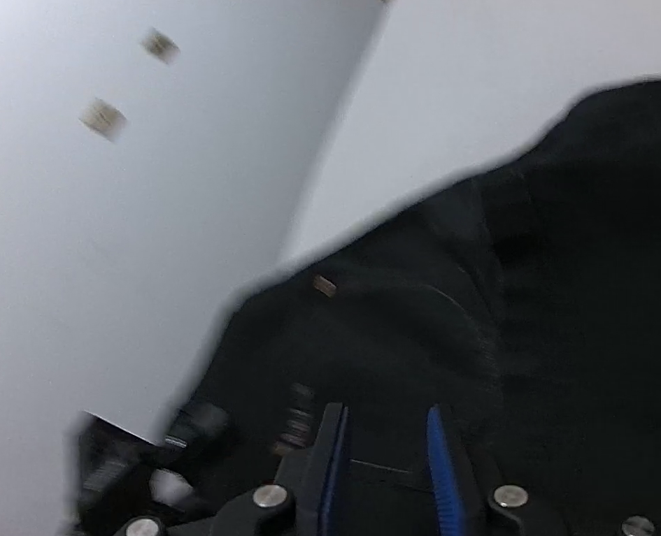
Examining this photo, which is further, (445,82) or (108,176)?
(108,176)

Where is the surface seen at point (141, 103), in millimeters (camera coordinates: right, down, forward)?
(-584, -504, 1156)

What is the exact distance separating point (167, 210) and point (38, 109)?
1.716 feet

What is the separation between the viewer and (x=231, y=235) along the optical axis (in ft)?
4.17

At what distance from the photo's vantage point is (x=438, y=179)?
0.932ft

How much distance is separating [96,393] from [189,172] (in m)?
0.68

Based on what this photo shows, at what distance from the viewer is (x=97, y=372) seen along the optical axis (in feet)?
3.25

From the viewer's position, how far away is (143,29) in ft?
3.88

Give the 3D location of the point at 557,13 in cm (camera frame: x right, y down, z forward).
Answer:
(17.6, -21.4, 27.0)

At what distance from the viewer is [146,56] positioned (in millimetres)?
1181

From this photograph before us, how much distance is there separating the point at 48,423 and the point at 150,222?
618 mm

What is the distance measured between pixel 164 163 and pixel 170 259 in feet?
0.93

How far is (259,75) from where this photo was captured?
1410 mm

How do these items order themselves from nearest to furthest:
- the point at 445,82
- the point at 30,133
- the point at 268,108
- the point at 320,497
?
the point at 320,497 → the point at 445,82 → the point at 30,133 → the point at 268,108

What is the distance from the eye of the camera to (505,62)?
29.4 centimetres

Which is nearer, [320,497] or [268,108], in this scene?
[320,497]

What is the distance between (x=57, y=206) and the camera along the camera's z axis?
98.4cm

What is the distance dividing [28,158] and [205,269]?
629mm

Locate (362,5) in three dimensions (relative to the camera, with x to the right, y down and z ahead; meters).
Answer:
(0.118, -1.289, 1.828)

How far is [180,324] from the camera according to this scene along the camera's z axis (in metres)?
1.14

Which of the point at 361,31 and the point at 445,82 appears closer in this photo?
the point at 445,82

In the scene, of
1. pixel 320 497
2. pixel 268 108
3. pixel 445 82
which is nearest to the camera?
pixel 320 497

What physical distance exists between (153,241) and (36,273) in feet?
1.15
